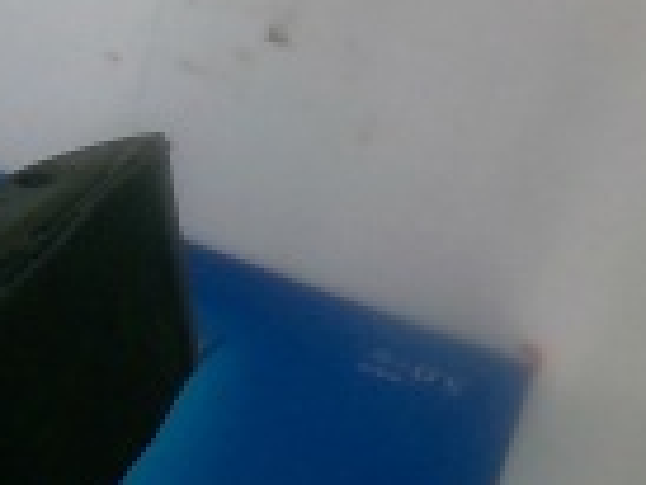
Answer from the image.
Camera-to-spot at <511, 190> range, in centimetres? about 33.1 cm
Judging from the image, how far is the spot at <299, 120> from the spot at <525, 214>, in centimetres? about 8.1 cm
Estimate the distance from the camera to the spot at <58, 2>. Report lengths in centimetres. about 36.1 cm
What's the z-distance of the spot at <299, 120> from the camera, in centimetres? about 34.8 cm
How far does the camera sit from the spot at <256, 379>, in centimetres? about 31.7 cm
